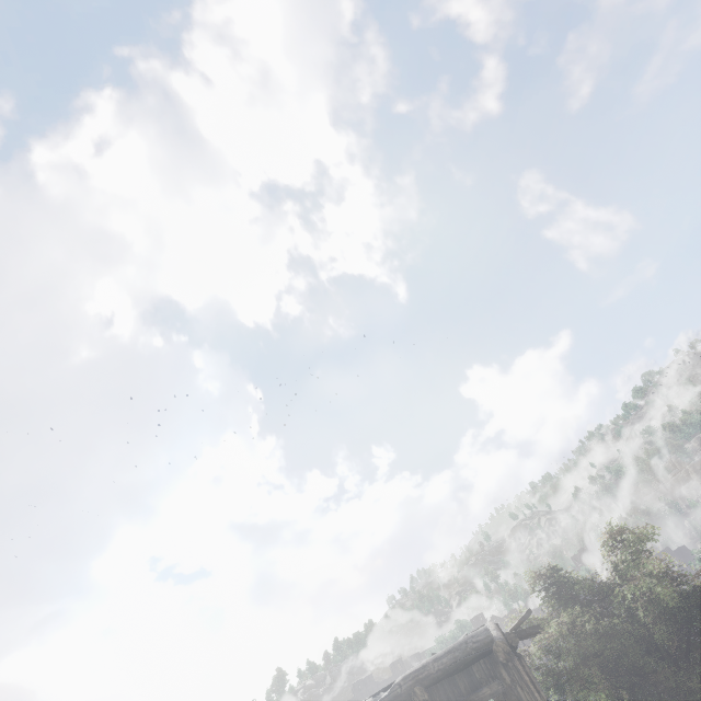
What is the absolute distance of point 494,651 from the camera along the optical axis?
8.48 metres

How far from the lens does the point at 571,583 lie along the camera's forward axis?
68.0 ft

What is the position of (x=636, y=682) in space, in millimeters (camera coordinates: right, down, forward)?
(12098, 14041, 14805)

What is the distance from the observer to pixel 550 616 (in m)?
19.5

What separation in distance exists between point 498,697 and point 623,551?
16.7 m

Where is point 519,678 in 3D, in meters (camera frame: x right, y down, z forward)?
(3.91, 7.58, 8.10)

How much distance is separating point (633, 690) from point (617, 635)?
1.87m

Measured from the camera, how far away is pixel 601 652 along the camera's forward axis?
15.2m

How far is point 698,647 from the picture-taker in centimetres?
1739

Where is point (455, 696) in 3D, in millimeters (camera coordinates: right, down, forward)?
(2474, 8172, 8289)

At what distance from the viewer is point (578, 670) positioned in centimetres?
1579

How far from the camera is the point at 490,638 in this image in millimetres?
8688

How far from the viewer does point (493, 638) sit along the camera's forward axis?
28.6 feet

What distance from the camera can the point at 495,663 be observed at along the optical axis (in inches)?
331
